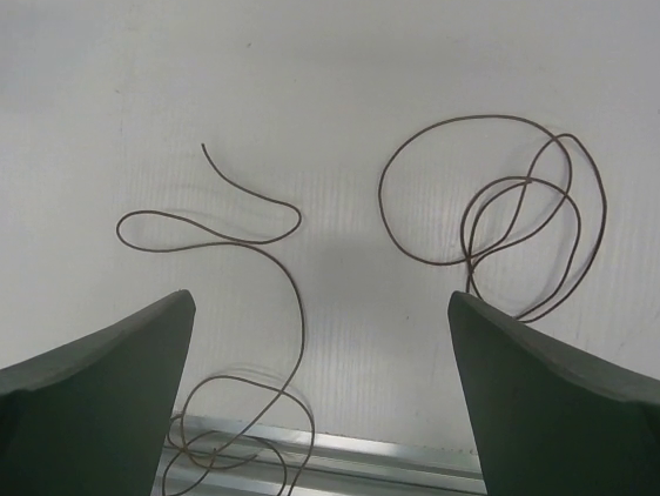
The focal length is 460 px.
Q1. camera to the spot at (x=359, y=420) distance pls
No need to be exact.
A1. Maybe 31 centimeters.

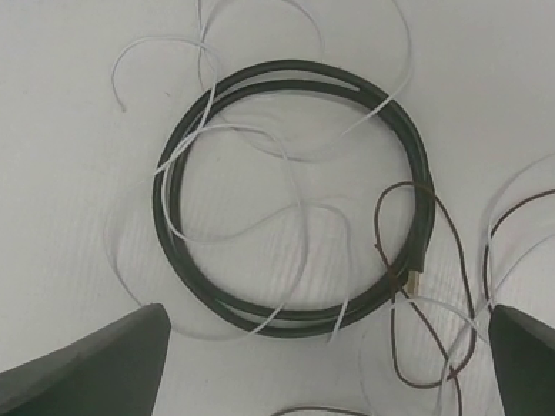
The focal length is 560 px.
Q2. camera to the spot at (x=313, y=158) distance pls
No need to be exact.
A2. Maybe 32 centimeters.

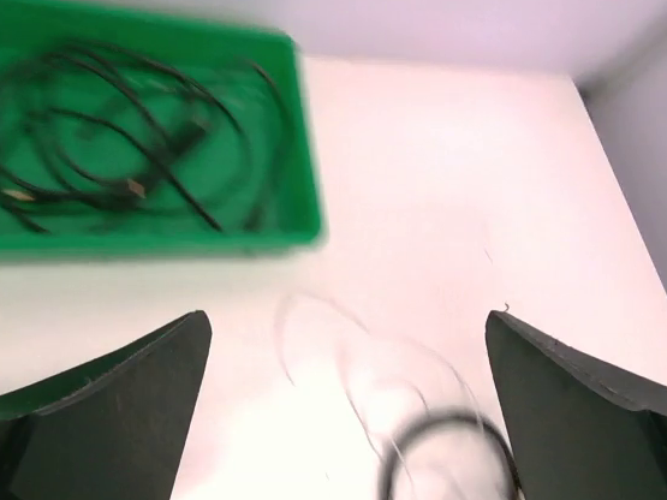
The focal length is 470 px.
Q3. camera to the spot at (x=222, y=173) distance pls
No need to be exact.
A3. Maybe 50 centimeters.

